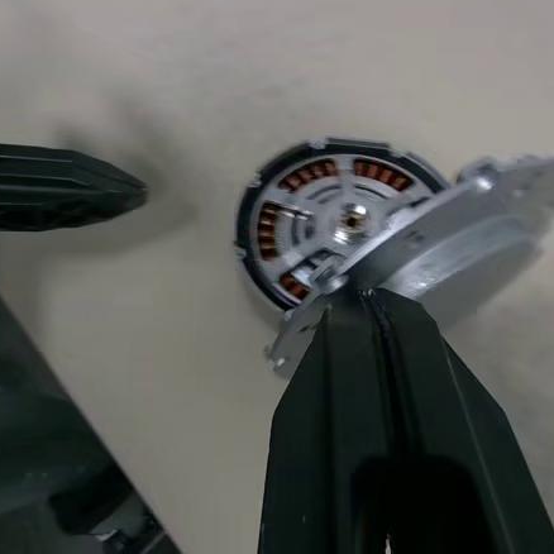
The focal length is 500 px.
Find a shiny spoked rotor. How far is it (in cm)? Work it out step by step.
Pixel: (319, 200)
Edges: (243, 264), (391, 148)
Size in pixels = √((391 - 243)² + (264 - 148)²) = 188 px
True size ≈ 7.6 cm
Depth = focal length × true size / size in pixels = 500 × 7.6 / 188 = 20.2 cm
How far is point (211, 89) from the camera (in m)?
0.266
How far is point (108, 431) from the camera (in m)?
0.185
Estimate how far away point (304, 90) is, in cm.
26.6
